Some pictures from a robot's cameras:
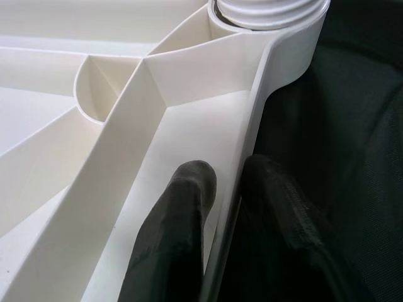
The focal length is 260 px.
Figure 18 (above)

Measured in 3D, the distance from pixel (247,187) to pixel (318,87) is 3.3 in.
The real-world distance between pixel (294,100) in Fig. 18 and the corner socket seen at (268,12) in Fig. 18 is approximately 1.9 in.
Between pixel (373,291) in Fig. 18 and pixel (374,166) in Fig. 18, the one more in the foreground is pixel (373,291) in Fig. 18.
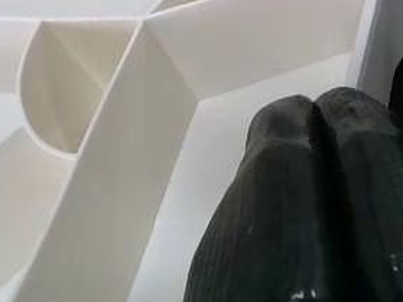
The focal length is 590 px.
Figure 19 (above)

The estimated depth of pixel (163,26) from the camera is 5.6 in.
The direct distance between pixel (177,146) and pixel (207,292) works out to 3.6 in.
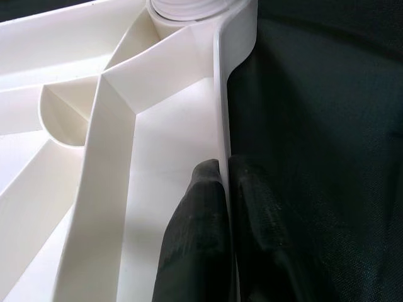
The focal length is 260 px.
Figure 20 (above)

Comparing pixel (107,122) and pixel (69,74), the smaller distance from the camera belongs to pixel (107,122).
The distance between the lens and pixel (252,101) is 5.2 in.
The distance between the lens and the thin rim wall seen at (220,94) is 4.6 in.
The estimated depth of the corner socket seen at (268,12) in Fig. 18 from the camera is 3.9 in.
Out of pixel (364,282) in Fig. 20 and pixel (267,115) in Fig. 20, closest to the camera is pixel (364,282) in Fig. 20.
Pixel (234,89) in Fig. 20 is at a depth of 5.4 in.
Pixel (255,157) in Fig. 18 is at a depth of 3.6 in.
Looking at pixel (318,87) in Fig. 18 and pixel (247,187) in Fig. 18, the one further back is pixel (318,87) in Fig. 18.
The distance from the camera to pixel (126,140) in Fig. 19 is 5.3 in.
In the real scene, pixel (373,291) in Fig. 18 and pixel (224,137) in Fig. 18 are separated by 3.3 in, point to point.
